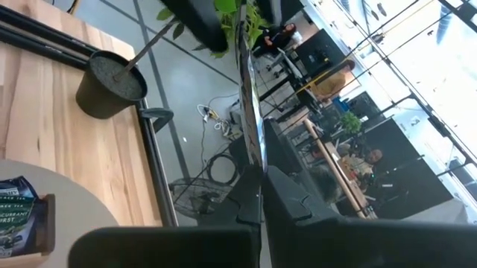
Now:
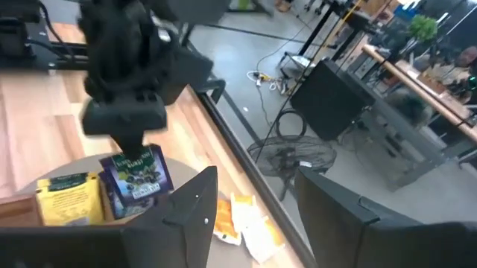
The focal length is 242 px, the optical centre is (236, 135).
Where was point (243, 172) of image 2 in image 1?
[159, 218]
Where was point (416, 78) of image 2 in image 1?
[336, 161]
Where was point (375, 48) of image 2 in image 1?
[313, 125]
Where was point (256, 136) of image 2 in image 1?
[186, 171]
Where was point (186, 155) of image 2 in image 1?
[101, 183]
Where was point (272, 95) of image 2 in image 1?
[214, 134]
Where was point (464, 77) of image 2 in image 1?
[368, 171]
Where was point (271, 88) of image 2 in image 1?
[216, 127]
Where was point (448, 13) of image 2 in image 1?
[368, 118]
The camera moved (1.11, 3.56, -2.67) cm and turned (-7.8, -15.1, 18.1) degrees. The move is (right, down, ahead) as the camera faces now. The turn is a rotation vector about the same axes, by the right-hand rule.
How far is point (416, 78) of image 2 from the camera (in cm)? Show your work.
Same point in image 1: (336, 161)
Lens distortion: small
With the camera's turn undone = (336, 161) rotated by (7.8, 15.1, -18.1) degrees = (420, 81)
Parallax in x = 420 - 416 = 4 px, too small to triangulate
Depth by eye ≈ 219.1 cm
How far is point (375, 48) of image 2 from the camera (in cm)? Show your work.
Same point in image 1: (313, 125)
Lens distortion: small
With the camera's turn undone = (313, 125) rotated by (7.8, 15.1, -18.1) degrees = (379, 50)
Parallax in x = 379 - 375 = 4 px, too small to triangulate
Depth by eye ≈ 233.8 cm
